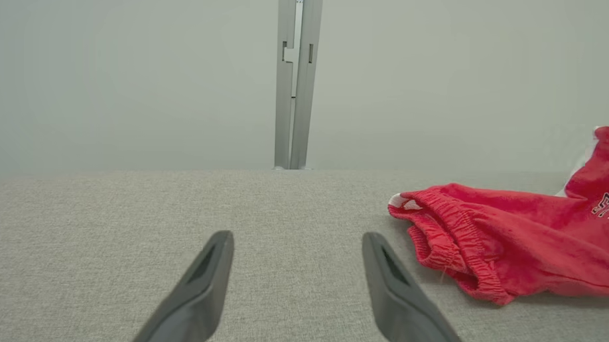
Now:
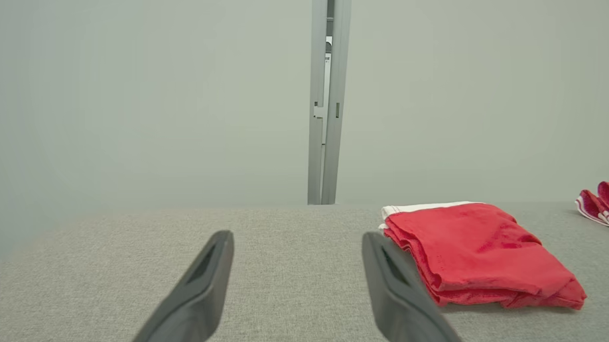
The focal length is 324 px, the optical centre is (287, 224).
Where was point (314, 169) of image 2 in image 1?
[282, 125]
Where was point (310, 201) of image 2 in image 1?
[277, 162]
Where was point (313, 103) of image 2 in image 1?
[282, 42]
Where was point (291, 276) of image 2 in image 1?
[236, 274]
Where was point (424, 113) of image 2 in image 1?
[410, 64]
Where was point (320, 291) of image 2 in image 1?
[274, 297]
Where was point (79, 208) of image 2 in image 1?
[0, 165]
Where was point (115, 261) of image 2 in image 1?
out of view
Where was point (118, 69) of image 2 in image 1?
out of view
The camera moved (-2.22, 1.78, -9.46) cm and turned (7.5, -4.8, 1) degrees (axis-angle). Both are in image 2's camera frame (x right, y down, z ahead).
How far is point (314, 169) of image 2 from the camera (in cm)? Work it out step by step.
Match in image 1: (282, 125)
Lens distortion: small
Corrected for the turn = (282, 125) rotated by (-7.5, 4.8, -1) degrees = (308, 170)
Disparity in x = 308 − 314 = -6 px, too small to triangulate
Depth ≈ 83.6 cm
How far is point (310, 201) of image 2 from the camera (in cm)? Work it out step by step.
Match in image 1: (277, 162)
Lens distortion: small
Corrected for the turn = (277, 162) rotated by (-7.5, 4.8, -1) degrees = (303, 205)
Disparity in x = 303 − 310 = -7 px, too small to triangulate
Depth ≈ 87.6 cm
